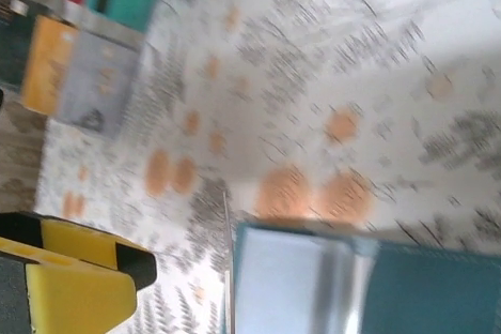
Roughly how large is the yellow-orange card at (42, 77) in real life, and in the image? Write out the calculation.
True size ≈ 8.8 cm
Edges: (34, 111), (58, 21)
Size in pixels = √((58 − 34)² + (111 − 21)²) = 93 px
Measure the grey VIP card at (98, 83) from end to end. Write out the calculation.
True size ≈ 8.8 cm
Edges: (84, 129), (111, 41)
Size in pixels = √((111 − 84)² + (129 − 41)²) = 92 px
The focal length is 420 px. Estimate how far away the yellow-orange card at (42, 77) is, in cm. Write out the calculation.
Depth = focal length × true size / size in pixels = 420 × 8.8 / 93 = 39.7 cm
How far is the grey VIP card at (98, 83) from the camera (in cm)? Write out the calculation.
Depth = focal length × true size / size in pixels = 420 × 8.8 / 92 = 40.2 cm
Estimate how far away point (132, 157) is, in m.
0.387
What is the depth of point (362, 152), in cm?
19.8
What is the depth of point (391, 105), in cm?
18.8
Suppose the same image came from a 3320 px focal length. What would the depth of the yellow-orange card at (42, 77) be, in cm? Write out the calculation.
Depth = focal length × true size / size in pixels = 3320 × 8.8 / 93 = 314.2 cm
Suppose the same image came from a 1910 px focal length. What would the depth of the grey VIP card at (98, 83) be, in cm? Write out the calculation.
Depth = focal length × true size / size in pixels = 1910 × 8.8 / 92 = 182.7 cm
